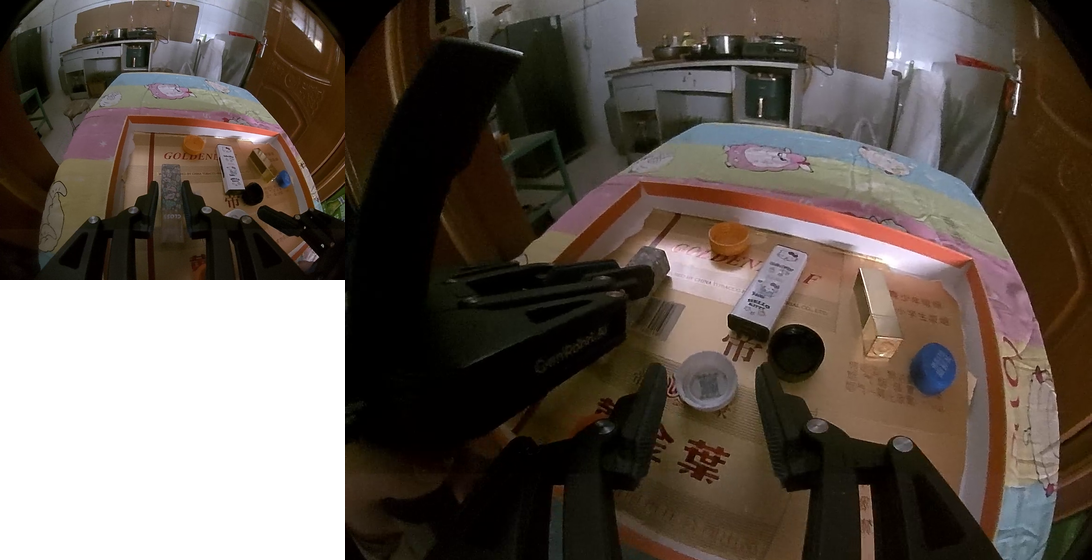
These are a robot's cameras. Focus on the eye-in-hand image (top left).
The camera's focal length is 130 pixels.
(1) Before I do anything, I need to know how wide the orange cap located at (193, 145) is. [mm]
Solution: 30 mm
(2) What's the z-distance of the gold box located at (262, 163) from the camera in mm?
Solution: 168 mm
(3) Find the depth of the blue cap located at (283, 178). [mm]
Solution: 155 mm
(4) the kitchen counter located at (108, 46) vs the Hello Kitty box located at (230, 170), which is further away
Solution: the kitchen counter
